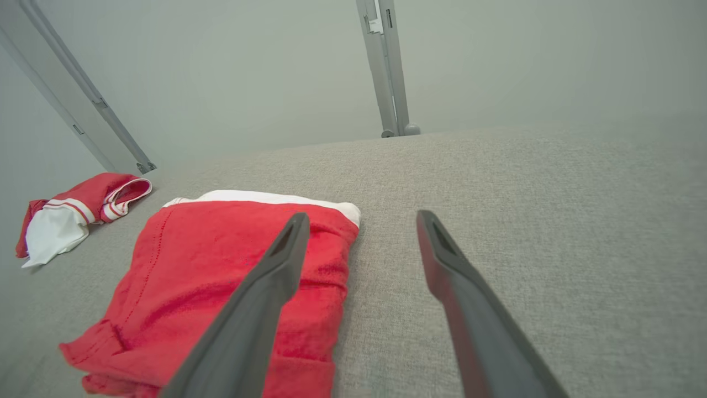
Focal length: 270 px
Prompt: Farther one, point 61,129 or point 286,166?
Response: point 61,129

Prompt: So how far is point 113,95 from point 61,129? A rough figure will do.
Response: 19cm

Prompt: please estimate depth for point 459,71
A rough figure will do.
Response: 61cm

Prompt: Tell me the distance from the camera to point 113,95. A rough figure will do.
Response: 92cm

Prompt: Report the depth value at point 483,297. A rough figure will do.
Response: 7cm

Prompt: Give the depth of point 541,224 relative to the camera. A rough figure will do.
Response: 20cm

Prompt: the depth at point 549,281? A rough figure will do.
Response: 17cm

